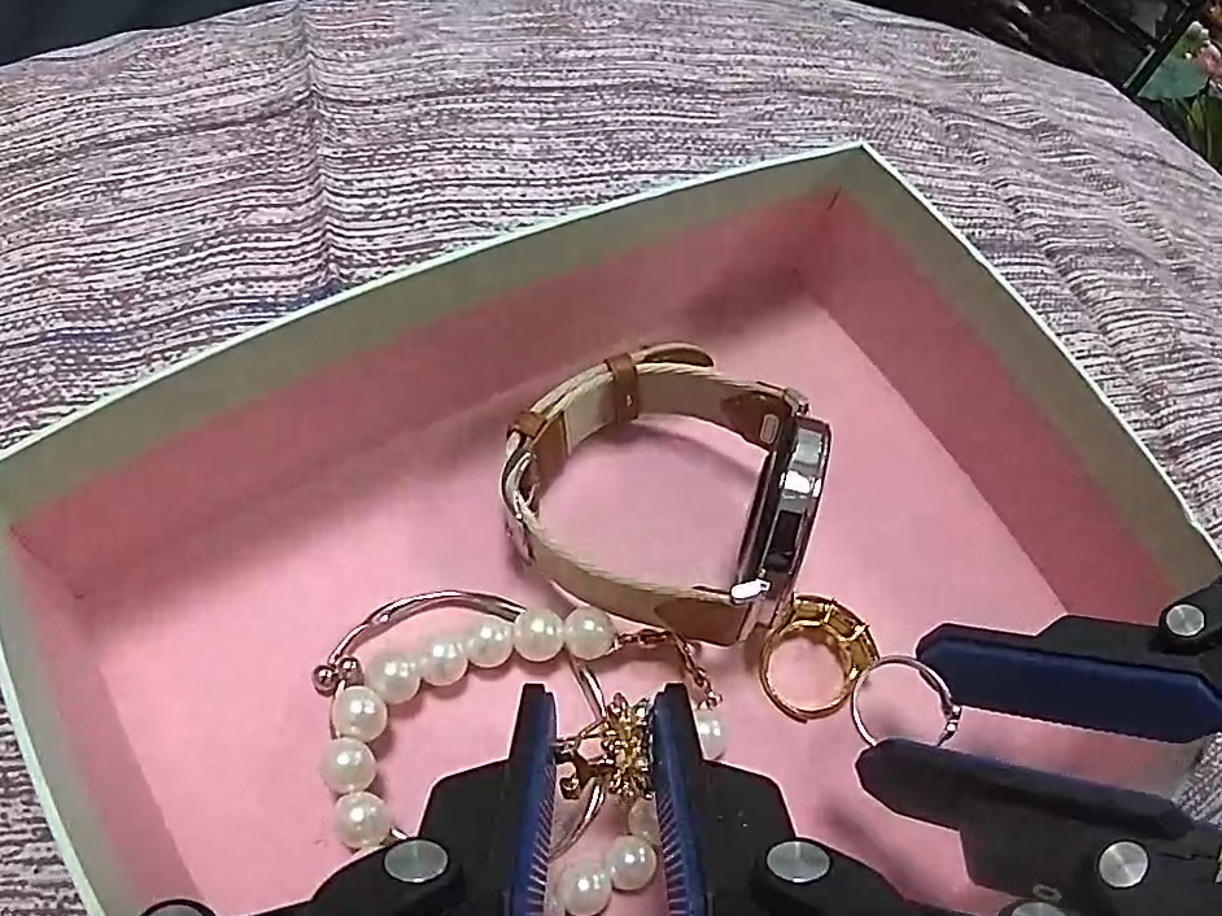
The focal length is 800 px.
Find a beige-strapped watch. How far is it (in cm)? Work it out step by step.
Location: (654, 380)
Edges: (508, 436), (811, 530)
Span in the image = sqrt((811 - 508)^2 + (530 - 436)^2) = 317 px
Actual span ≈ 5.9 cm
Distance = focal length * actual span / span in the image = 800 * 5.9 / 317 = 14.9 cm
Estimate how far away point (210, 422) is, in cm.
12.0
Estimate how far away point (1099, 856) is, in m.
0.083
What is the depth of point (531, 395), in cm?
16.9
